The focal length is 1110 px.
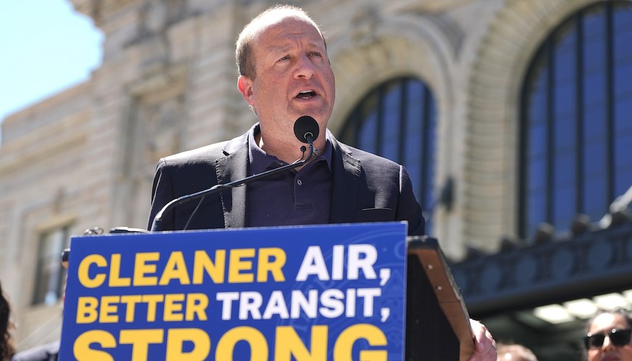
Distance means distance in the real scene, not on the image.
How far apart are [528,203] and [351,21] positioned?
5.33 metres

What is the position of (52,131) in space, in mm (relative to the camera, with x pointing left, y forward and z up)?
(6830, 28719, 1273)

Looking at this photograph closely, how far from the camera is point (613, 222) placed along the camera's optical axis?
13164 millimetres

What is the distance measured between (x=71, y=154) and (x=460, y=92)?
1243cm

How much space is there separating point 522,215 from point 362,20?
16.8ft

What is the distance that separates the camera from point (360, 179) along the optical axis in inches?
133

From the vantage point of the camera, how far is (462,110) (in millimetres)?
19203

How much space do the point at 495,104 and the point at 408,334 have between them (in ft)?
56.1

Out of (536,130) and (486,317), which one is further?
(536,130)

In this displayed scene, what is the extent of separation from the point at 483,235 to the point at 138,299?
16593 millimetres

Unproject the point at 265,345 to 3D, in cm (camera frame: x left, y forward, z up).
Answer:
(11, 249, -37)

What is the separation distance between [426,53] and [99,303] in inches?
703

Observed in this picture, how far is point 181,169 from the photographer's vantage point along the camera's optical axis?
340cm

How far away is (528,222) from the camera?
18406 mm

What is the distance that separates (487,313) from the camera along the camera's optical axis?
49.5 ft

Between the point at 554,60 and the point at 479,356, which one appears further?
the point at 554,60

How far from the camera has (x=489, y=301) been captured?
14.7 m

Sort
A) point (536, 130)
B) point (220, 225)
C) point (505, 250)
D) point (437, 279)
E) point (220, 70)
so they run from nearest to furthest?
point (437, 279)
point (220, 225)
point (505, 250)
point (536, 130)
point (220, 70)

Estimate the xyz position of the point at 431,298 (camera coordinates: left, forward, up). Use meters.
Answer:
(-0.27, 2.58, -0.27)

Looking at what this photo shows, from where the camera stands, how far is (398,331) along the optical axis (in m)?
2.40

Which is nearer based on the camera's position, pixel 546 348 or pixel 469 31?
pixel 546 348

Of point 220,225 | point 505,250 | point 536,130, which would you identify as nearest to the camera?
point 220,225

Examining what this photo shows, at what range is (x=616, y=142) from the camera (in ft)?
56.5
